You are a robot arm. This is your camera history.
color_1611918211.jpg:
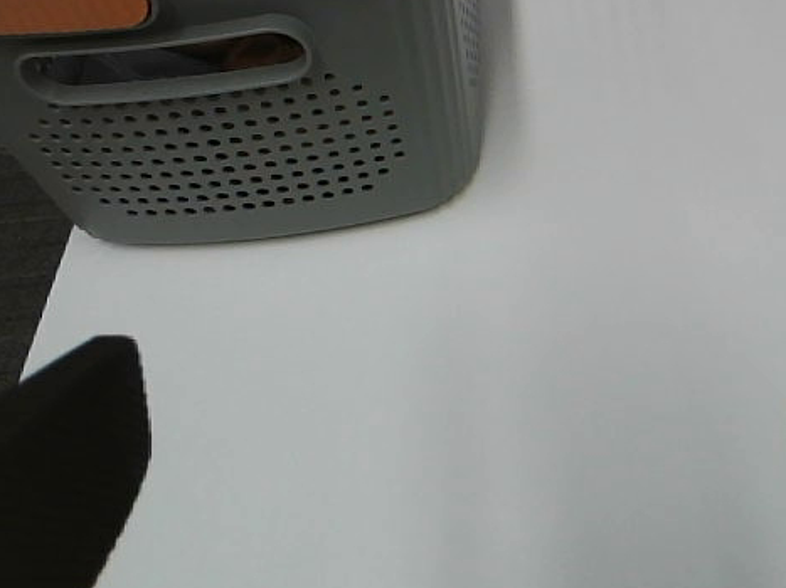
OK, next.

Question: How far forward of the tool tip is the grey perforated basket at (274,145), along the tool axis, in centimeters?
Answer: Approx. 26.8 centimetres.

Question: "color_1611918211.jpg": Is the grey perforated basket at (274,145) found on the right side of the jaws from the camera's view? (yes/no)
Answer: no

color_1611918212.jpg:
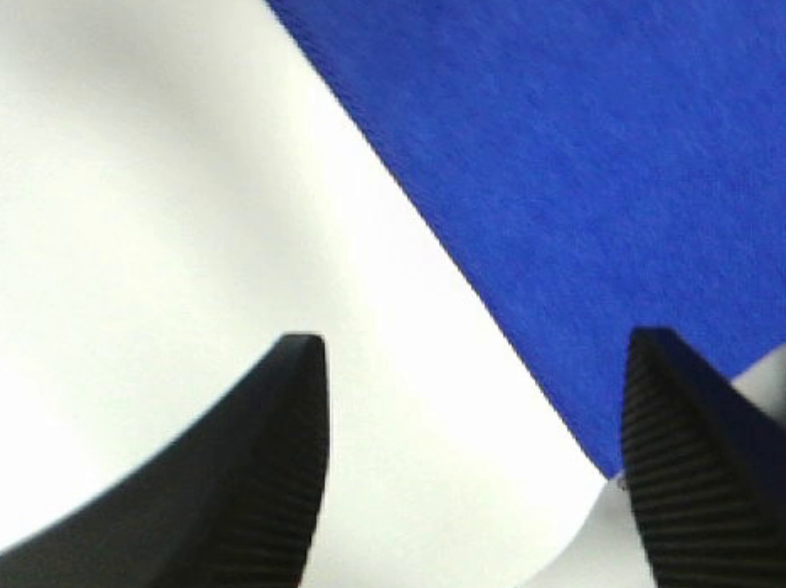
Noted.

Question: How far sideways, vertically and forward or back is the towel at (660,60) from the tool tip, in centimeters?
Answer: 6.0 centimetres right, 1.4 centimetres up and 15.1 centimetres forward, gripper frame.

